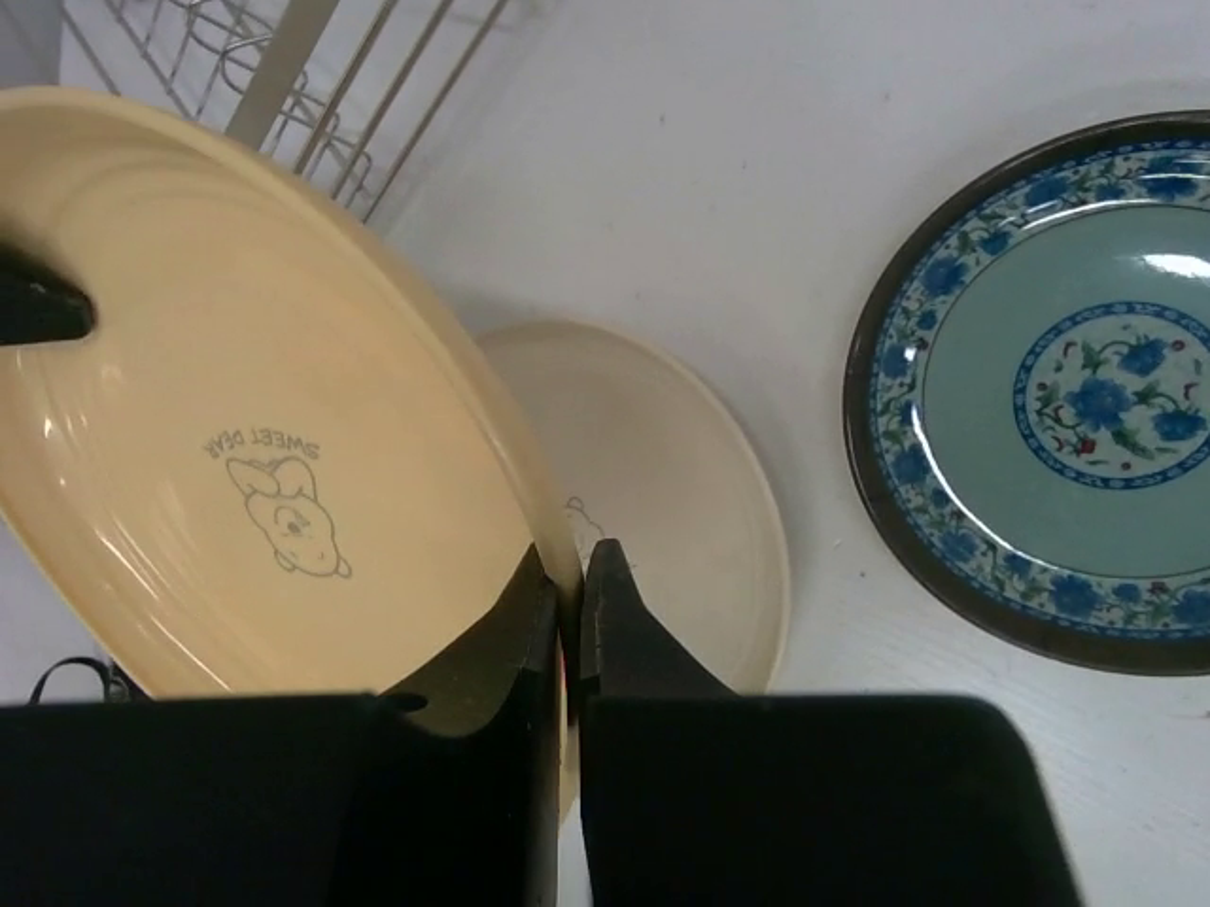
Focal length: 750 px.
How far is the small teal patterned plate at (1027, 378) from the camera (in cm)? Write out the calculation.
Actual size: about 14.1 cm
Edges: (1027, 154), (1027, 647)
Apparent size = 647 - 154 = 493 px
Distance from the camera = focal length * actual size / apparent size = 750 * 14.1 / 493 = 21.5 cm
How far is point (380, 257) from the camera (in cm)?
12.0
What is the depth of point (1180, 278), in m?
0.200
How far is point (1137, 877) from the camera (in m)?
0.230
